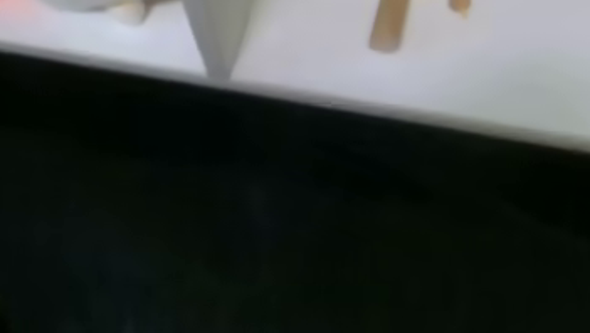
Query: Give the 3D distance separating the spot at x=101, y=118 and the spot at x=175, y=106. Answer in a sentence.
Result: The direct distance between the spot at x=101, y=118 and the spot at x=175, y=106 works out to 5.6cm.
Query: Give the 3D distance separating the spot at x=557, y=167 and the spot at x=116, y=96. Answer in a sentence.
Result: The direct distance between the spot at x=557, y=167 and the spot at x=116, y=96 works out to 31.7cm.
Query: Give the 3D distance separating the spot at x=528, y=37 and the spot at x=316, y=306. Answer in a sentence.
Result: The direct distance between the spot at x=528, y=37 and the spot at x=316, y=306 works out to 20.3cm.
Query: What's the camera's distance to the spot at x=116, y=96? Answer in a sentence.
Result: The spot at x=116, y=96 lies at roughly 40.9cm from the camera.
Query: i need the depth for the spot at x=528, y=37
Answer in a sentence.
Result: The z-distance from the camera to the spot at x=528, y=37 is 31.7cm.
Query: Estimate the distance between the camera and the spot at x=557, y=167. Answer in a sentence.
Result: The spot at x=557, y=167 is at a depth of 37.6cm.
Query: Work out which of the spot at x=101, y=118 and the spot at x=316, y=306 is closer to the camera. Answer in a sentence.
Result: Of the spot at x=101, y=118 and the spot at x=316, y=306, the one in front from the camera's view is the spot at x=316, y=306.
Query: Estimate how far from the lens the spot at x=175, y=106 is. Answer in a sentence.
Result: From the look of it, the spot at x=175, y=106 is 40.3cm from the camera.
